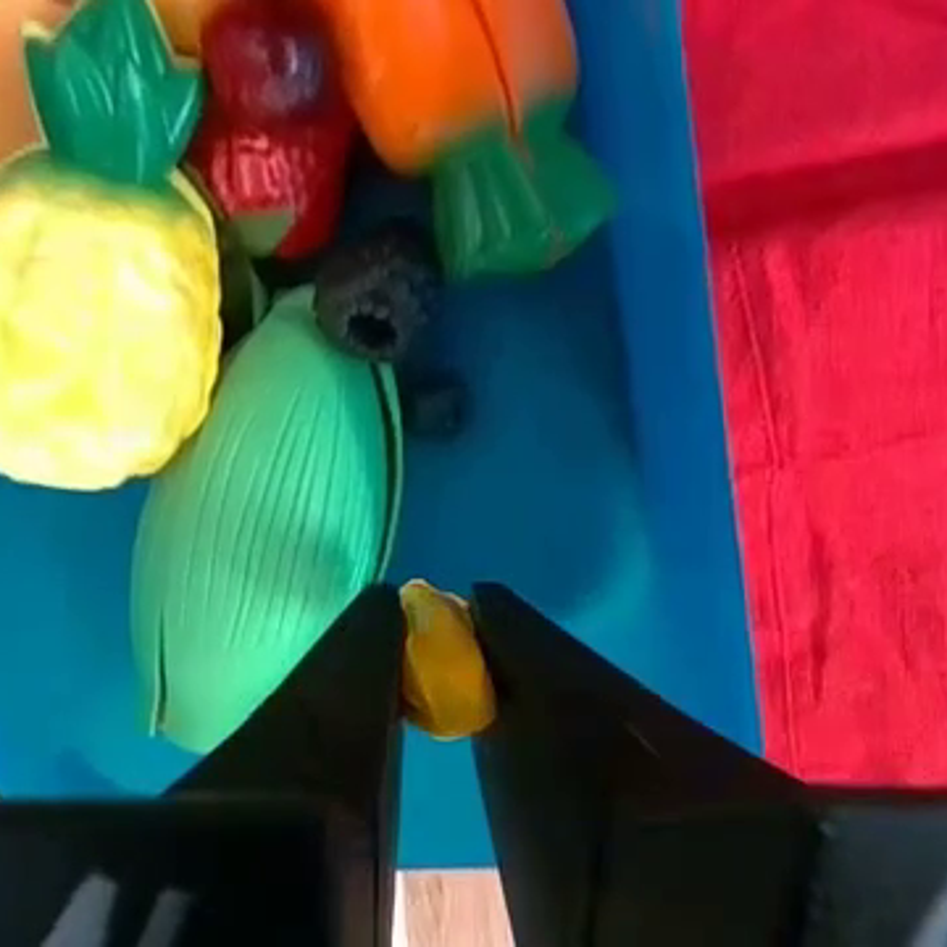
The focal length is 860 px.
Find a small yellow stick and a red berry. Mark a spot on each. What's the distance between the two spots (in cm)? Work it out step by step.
Small yellow stick: at (440, 653), depth ≈ 8.9 cm
Red berry: at (267, 145), depth ≈ 14.3 cm
Offset in the image plane ≈ 7.7 cm
Depth offset = 14.3 − 8.9 = 5.4 cm
Straight-line distance = √(offset in the image plane² + depth offset²) = √(7.7² + 5.4²) = 9.4 cm
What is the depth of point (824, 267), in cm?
15.5
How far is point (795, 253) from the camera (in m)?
0.155
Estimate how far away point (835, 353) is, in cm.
15.9
